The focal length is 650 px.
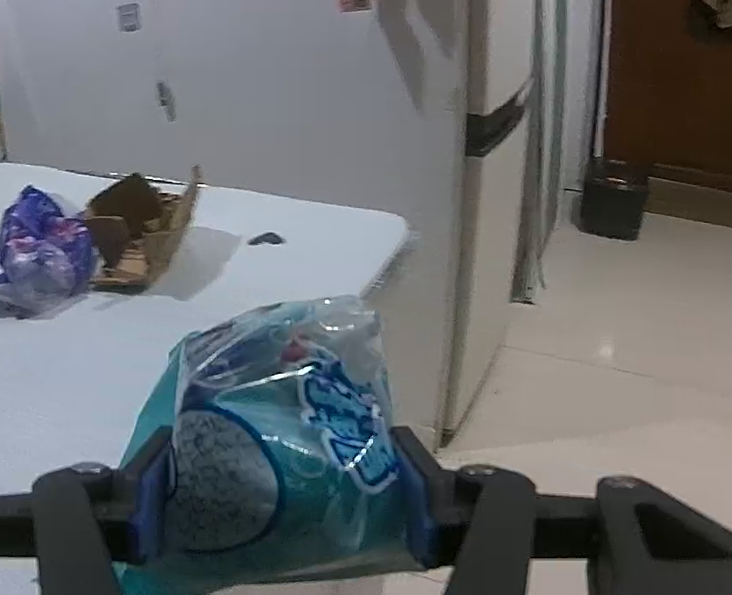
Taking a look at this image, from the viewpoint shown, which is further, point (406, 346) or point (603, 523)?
point (406, 346)

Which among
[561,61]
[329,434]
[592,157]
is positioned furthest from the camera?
[592,157]

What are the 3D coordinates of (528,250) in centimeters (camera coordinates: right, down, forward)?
(46.5, -13.1, 182.1)

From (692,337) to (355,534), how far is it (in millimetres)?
1888

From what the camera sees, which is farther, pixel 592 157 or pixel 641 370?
pixel 592 157

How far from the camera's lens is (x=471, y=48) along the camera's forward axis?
97.2 cm

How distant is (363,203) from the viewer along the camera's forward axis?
1141 mm

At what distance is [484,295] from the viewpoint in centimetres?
133.3

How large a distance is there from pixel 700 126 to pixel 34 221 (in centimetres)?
290.6

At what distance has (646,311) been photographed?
1.868 meters

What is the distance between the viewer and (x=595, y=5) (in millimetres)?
2387

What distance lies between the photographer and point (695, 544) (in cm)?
7.7

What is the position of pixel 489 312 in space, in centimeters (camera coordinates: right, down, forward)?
(27.5, 3.5, 144.0)

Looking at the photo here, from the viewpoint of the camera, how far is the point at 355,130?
3.555ft

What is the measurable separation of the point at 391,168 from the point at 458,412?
0.553 m

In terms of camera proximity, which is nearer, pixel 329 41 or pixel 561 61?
pixel 329 41

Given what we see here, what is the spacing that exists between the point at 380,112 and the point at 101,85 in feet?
2.040

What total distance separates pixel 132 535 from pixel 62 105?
1446mm

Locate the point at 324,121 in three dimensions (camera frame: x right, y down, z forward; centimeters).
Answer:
(-6.8, -30.2, 109.4)

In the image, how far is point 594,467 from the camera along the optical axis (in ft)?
4.263

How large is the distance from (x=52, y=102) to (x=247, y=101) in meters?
0.536

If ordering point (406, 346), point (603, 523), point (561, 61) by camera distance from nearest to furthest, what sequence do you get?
point (603, 523) → point (406, 346) → point (561, 61)

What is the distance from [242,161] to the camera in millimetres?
1193
